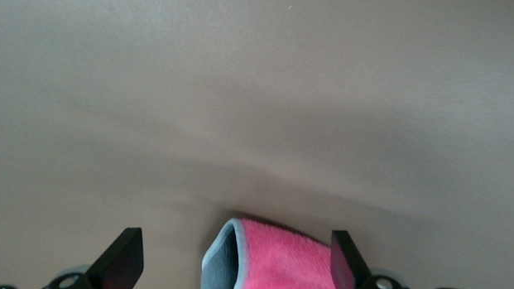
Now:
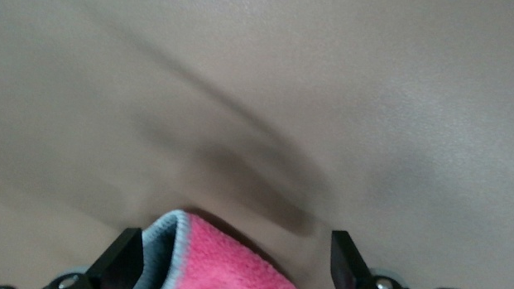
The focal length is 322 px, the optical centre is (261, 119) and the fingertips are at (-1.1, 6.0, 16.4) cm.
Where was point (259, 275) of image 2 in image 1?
[301, 246]
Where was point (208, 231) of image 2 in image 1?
[257, 226]
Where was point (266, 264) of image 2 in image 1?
[304, 238]
